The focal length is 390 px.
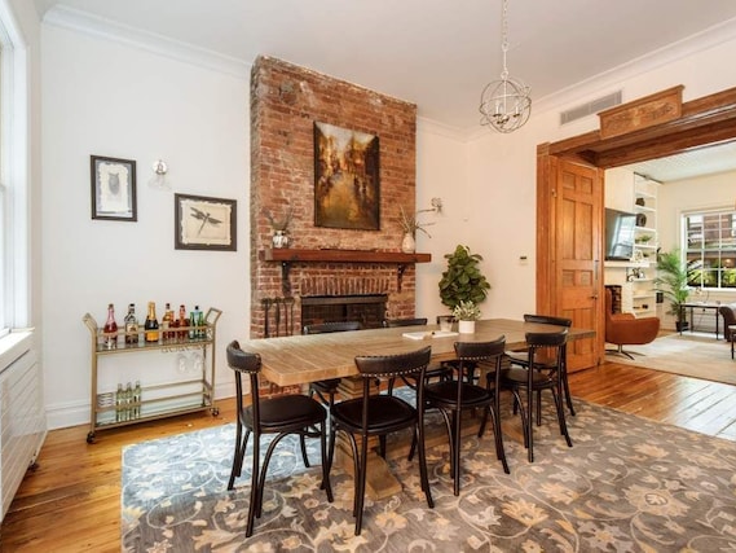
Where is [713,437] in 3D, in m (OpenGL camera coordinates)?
(2.65, -1.23, -2.83)

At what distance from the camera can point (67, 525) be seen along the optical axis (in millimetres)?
2026

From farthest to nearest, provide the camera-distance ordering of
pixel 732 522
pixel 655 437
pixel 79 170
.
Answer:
1. pixel 79 170
2. pixel 655 437
3. pixel 732 522

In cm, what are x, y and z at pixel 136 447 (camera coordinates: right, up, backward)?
(-166, -123, -287)

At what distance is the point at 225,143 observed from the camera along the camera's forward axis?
399 cm

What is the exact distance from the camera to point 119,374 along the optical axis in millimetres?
3468

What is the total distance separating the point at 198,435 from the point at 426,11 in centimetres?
380

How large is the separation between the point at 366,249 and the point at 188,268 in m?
1.92

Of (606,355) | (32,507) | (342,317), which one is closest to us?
(32,507)

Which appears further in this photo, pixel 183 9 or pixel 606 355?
pixel 606 355

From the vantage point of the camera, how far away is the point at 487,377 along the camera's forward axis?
2947 millimetres

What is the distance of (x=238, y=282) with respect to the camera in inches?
159

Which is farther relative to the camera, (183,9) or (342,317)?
(342,317)

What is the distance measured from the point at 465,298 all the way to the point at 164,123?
3.94m

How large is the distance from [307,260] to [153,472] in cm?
225

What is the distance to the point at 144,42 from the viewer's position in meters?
3.58

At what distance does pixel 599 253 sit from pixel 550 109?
1.98 meters

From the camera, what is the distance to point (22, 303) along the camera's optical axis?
2622 millimetres

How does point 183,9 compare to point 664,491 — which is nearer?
point 664,491

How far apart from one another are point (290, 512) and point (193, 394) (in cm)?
180

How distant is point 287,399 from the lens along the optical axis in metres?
2.37

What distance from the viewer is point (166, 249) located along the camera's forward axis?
3699 millimetres

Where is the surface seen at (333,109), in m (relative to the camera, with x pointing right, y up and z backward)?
(-0.38, 1.87, -4.35)
